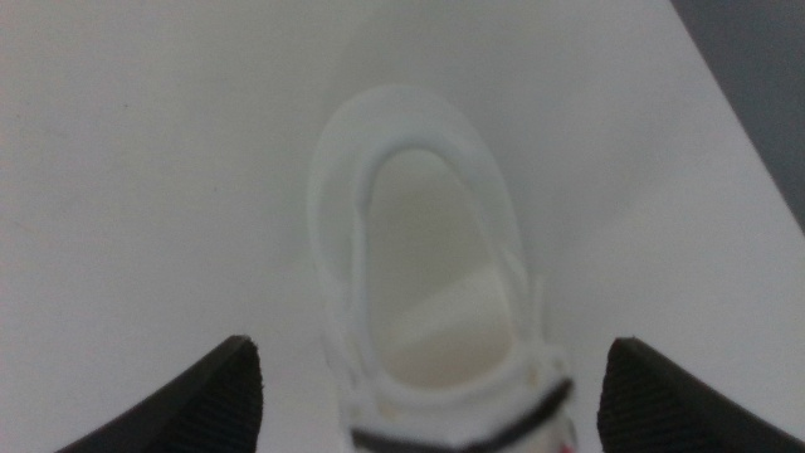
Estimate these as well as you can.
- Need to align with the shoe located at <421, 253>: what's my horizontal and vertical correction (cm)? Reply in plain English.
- Shift 0.2 centimeters to the left and 1.1 centimeters up.
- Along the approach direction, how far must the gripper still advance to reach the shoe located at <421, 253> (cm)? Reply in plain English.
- Looks like 4.0 centimeters.
